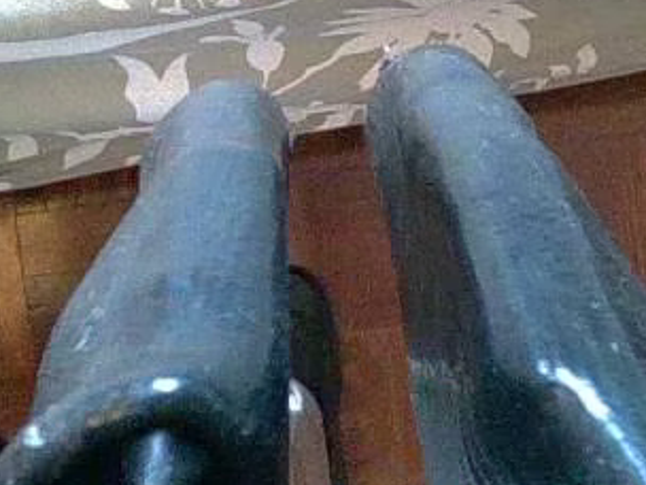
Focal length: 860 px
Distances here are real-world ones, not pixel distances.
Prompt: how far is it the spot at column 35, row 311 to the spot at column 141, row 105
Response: 38.5 centimetres

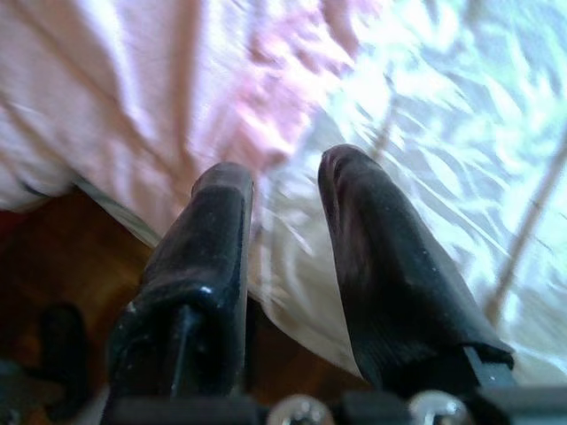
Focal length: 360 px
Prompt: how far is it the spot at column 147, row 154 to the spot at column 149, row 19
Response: 8.9 centimetres

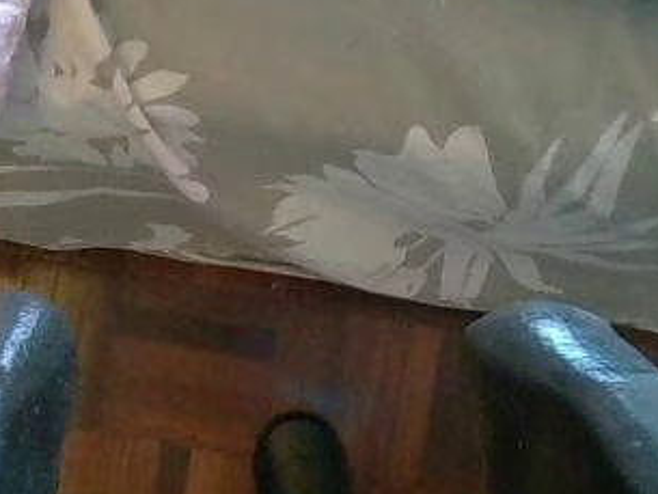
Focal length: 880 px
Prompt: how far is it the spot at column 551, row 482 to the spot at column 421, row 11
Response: 21.1 centimetres

